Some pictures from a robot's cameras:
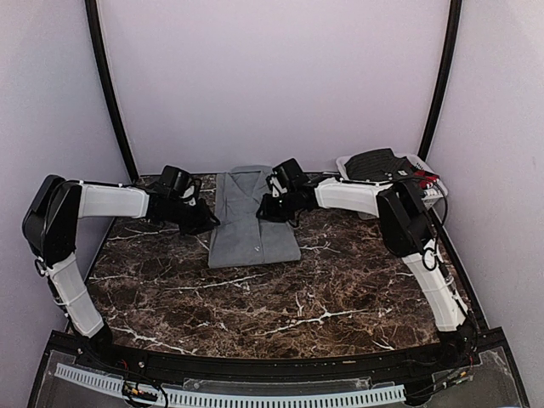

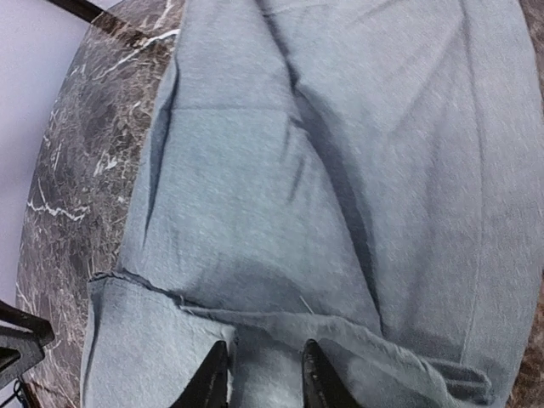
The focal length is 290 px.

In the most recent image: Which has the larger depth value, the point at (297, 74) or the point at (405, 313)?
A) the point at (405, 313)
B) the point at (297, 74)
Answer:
B
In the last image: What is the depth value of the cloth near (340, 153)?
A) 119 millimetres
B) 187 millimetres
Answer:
A
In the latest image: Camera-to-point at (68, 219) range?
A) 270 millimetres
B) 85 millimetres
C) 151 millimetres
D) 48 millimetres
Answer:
A
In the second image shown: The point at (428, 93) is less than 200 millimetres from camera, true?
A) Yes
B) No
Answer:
A
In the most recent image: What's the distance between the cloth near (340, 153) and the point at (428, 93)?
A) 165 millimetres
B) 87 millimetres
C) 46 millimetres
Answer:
C
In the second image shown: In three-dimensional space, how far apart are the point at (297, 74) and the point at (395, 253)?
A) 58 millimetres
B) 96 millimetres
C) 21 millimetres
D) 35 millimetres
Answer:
B
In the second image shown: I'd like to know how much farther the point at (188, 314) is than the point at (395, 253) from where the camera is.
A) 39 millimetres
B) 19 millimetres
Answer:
A
